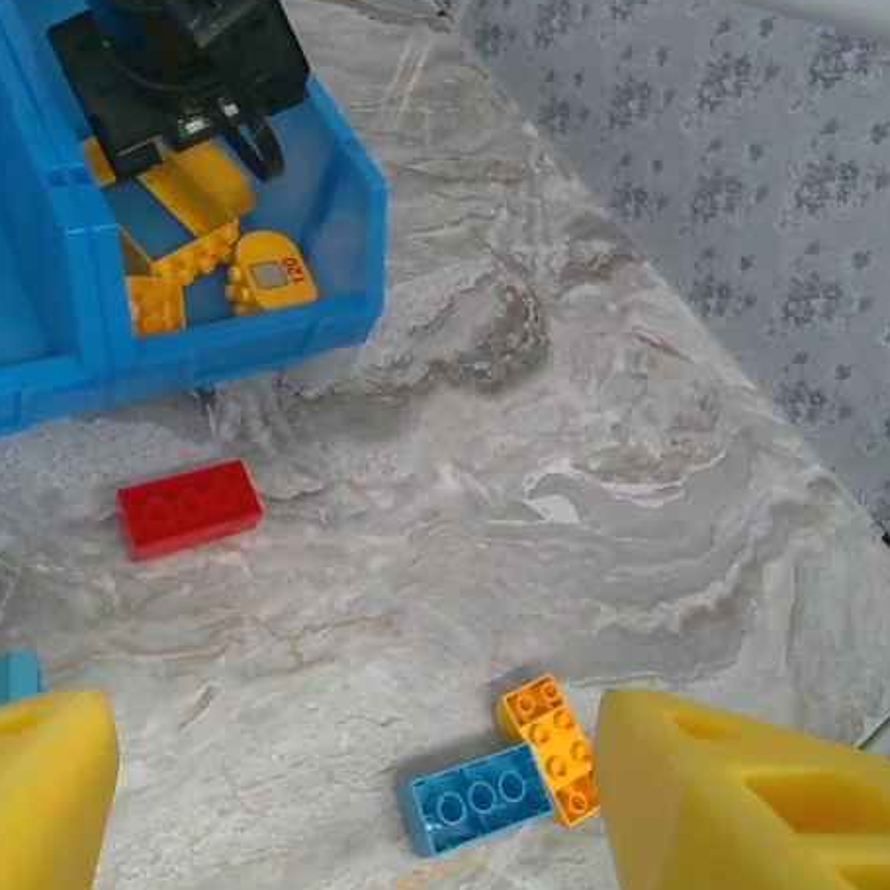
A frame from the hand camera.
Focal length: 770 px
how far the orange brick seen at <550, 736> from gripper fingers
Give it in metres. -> 0.304 m, roughly.
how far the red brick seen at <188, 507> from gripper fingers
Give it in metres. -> 0.287 m, roughly.
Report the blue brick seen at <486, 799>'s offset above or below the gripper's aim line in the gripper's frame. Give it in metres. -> Go 0.221 m down.
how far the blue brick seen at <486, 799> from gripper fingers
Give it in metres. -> 0.287 m, roughly.
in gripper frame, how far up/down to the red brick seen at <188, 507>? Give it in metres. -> It's 0.115 m down.
